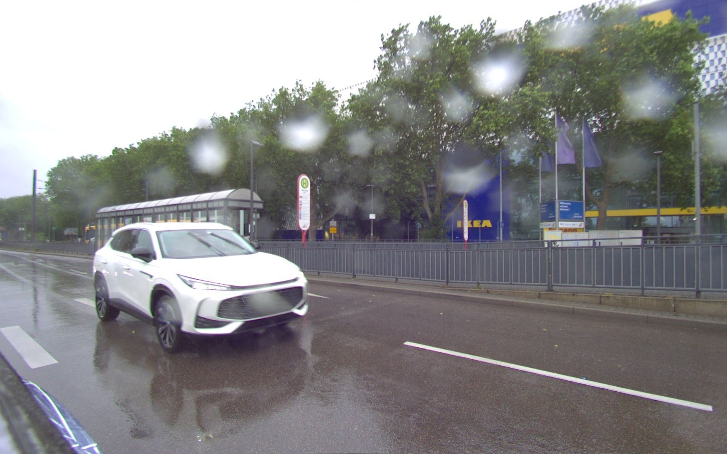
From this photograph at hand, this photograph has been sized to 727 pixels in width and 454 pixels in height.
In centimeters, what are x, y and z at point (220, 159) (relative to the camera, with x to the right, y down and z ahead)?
(-1425, -669, 3922)

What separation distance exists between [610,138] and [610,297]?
3310cm

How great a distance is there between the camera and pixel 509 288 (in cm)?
766

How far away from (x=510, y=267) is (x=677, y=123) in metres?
26.8

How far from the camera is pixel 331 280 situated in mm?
10275

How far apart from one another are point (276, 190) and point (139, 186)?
25.5 m

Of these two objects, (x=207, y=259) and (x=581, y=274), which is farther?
(x=581, y=274)

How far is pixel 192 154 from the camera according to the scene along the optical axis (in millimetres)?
53282

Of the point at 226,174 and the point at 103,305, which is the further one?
the point at 226,174

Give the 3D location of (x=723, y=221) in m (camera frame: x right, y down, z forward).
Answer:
(40.61, -0.50, 41.99)

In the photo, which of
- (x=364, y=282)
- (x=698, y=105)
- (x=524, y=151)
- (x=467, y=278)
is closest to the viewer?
(x=698, y=105)

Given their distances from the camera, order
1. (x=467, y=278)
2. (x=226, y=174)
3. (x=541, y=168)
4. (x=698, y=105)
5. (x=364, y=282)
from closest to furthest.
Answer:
(x=698, y=105) → (x=467, y=278) → (x=364, y=282) → (x=541, y=168) → (x=226, y=174)

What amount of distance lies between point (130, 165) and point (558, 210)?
6612 centimetres

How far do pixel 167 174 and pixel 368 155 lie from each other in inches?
1368

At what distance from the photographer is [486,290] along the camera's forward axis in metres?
7.83

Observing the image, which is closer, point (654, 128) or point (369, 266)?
point (369, 266)

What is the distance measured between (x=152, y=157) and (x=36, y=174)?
1644 centimetres

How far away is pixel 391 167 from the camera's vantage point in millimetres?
31325

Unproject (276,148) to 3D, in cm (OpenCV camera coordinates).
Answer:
(-881, -817, 4120)

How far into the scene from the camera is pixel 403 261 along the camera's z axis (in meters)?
9.38

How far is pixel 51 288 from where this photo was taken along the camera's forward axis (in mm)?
10893

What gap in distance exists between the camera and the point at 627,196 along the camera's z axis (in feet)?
154

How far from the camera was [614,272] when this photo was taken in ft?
21.5
